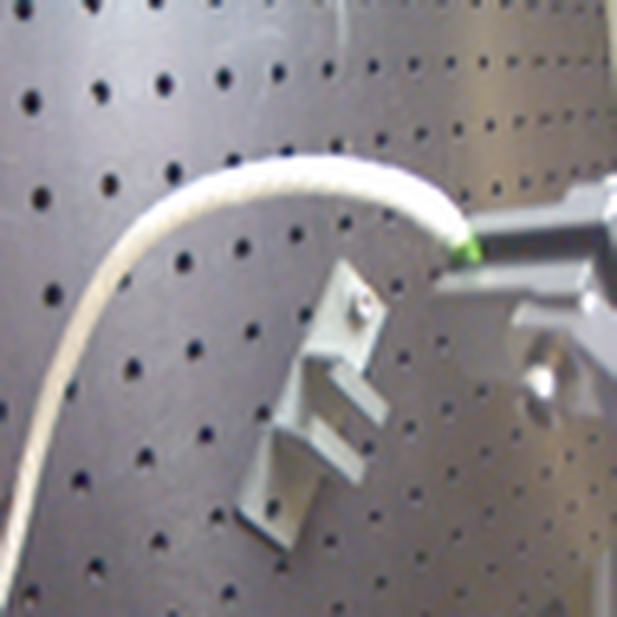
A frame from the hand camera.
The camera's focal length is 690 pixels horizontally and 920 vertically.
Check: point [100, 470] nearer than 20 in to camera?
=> Yes
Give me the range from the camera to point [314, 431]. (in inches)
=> Its depth is about 9.8 in.
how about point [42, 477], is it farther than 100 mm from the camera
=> Yes
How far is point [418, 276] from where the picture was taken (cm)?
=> Roughly 31.4 cm from the viewpoint.
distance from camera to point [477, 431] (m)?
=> About 0.340 m from the camera.
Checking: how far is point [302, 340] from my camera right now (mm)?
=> Close to 278 mm.
